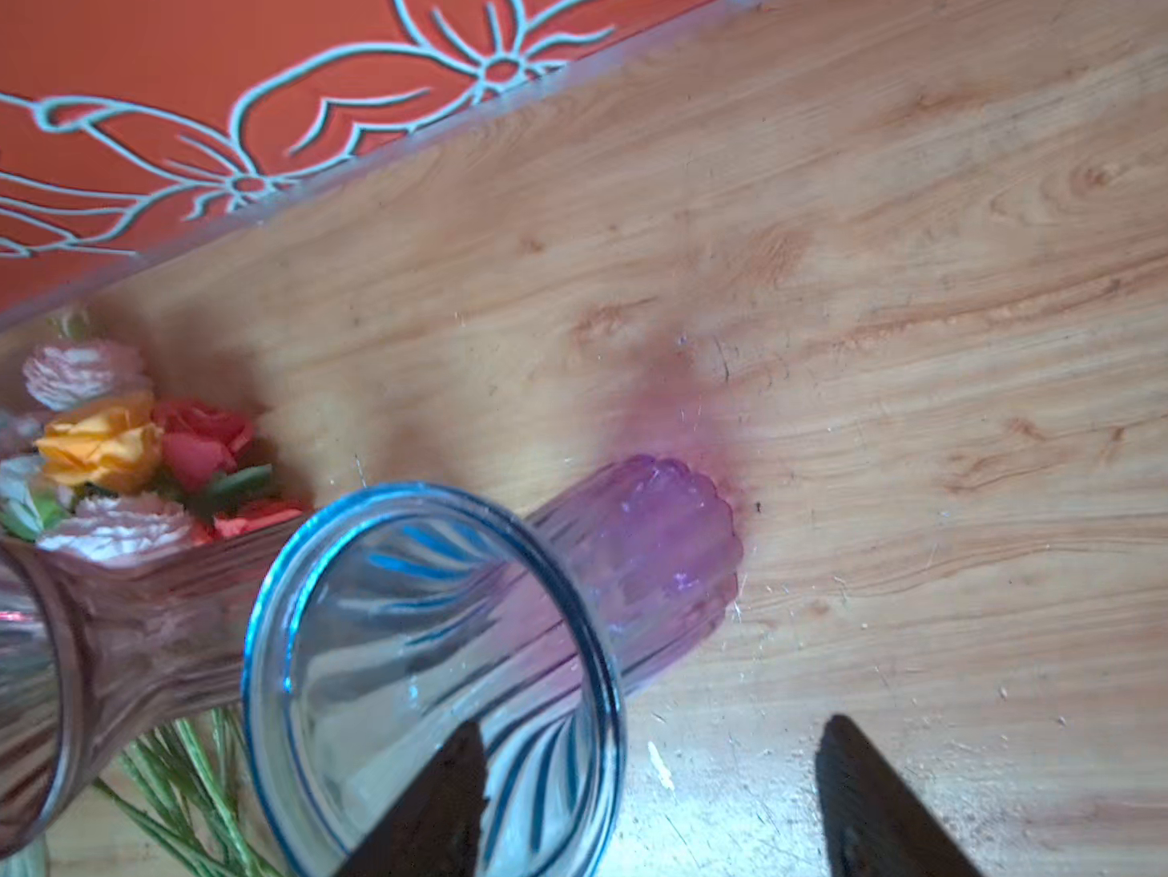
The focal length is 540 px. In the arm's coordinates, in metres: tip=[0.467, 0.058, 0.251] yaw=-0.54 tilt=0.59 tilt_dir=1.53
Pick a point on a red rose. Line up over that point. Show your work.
Red rose: pixel (206, 435)
Spot straight below the gripper: (770, 545)
Error right in the image ≈ -0.385 m
Error up in the image ≈ 0.064 m
Image right, in the arm's axes = (cos(yaw), sin(yaw)) = (cos(-0.54), sin(-0.54)) = (0.858, -0.514)
Image up, in the arm's axes = (-sin(yaw), cos(yaw)) = (0.514, 0.858)
Move = error right * image right + error up * image up = -0.385 * (0.858, -0.514) + 0.064 * (0.514, 0.858) = (-0.297, 0.253) m
Target = tip + move = (0.467, 0.058) + (-0.297, 0.253) = (0.170, 0.311) m
Distance to move = sqrt((-0.297)^2 + 0.253^2) = 0.390 m
Lined up before moving (within 0.02 m)? 0.390 >= 0.02, so no
